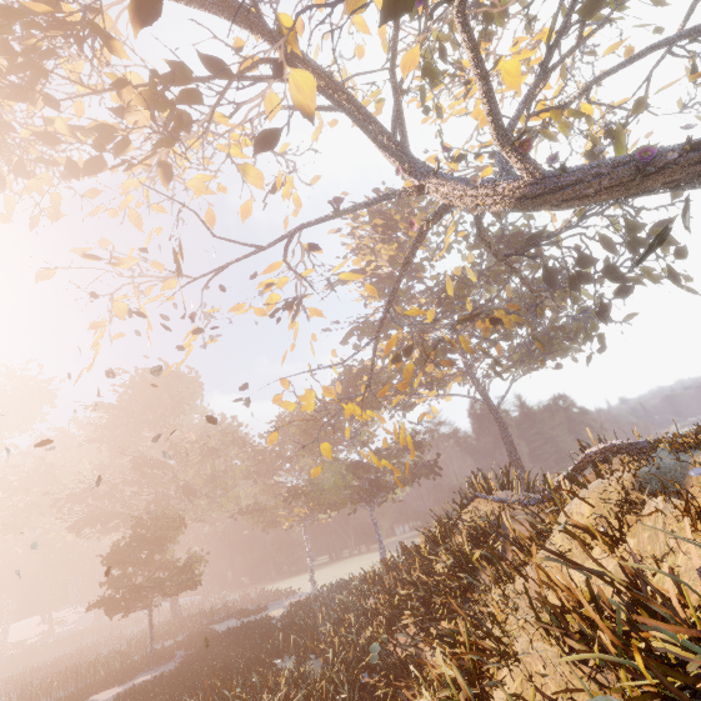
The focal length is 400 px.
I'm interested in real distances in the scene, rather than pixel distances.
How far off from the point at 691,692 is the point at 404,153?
12.5 metres

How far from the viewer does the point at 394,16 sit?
308 inches

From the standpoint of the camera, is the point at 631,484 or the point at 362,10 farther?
the point at 362,10

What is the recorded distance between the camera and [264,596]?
53847 millimetres

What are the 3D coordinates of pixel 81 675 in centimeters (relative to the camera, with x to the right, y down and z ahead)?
(-1800, 2162, 2698)

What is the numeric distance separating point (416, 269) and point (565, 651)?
33.5 m

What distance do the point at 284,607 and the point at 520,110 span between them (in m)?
34.9

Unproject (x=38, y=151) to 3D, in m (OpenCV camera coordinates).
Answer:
(-12.34, -7.88, 15.07)

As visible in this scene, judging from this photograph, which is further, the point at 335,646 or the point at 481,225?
the point at 335,646

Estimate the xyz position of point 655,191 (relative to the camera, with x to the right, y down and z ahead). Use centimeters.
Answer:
(626, -329, 833)

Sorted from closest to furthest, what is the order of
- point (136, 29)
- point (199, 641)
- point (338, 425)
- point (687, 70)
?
1. point (136, 29)
2. point (687, 70)
3. point (199, 641)
4. point (338, 425)

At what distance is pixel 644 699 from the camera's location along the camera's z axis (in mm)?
3994

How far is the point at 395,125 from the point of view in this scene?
13.0 m

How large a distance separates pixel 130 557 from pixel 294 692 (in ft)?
61.2

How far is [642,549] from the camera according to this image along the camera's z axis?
6761 mm

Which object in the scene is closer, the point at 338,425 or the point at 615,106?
the point at 615,106

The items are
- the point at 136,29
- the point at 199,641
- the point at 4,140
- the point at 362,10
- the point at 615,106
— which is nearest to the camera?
the point at 136,29

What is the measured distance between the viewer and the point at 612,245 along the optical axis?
511 inches

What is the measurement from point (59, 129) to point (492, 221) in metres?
33.6

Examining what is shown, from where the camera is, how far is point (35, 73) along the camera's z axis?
11.4 metres

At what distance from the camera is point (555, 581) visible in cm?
713

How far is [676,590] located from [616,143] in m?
12.7

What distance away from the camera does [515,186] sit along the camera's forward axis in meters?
9.14
